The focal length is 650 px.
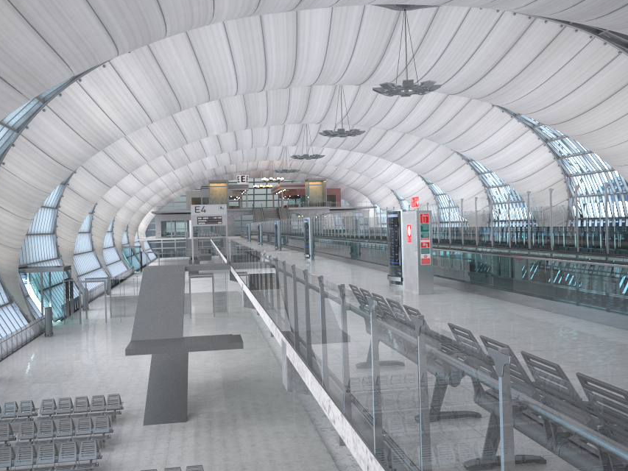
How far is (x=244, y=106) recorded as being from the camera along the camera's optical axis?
58.6 metres

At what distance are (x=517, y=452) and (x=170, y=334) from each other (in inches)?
815

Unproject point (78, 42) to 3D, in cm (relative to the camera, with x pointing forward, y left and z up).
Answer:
(2422, 874, 717)

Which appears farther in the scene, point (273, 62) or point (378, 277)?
point (273, 62)

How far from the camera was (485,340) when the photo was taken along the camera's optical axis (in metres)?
3.71

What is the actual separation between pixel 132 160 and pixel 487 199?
4794cm

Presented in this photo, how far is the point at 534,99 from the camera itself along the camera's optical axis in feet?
155

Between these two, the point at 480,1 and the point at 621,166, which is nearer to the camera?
the point at 480,1

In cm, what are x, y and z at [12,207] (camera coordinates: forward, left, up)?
(4064, 1865, 171)

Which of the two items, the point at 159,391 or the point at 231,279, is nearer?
the point at 159,391

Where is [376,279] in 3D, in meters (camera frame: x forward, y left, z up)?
(18.28, -1.75, -1.23)

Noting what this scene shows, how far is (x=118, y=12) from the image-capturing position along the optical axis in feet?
77.8

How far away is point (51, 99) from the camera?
37055 millimetres

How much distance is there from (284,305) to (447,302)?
4.51 meters

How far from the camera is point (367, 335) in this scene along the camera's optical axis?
4502 mm

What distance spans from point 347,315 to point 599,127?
158 ft

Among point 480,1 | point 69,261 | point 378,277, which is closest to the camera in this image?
point 378,277

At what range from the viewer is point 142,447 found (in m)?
19.8

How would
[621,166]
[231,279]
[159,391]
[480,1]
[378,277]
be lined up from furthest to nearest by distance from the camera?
1. [621,166]
2. [480,1]
3. [231,279]
4. [159,391]
5. [378,277]

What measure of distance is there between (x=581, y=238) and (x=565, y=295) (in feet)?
8.50

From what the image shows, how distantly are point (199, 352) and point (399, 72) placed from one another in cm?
2380

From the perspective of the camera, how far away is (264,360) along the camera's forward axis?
105 feet

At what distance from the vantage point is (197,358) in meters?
33.1
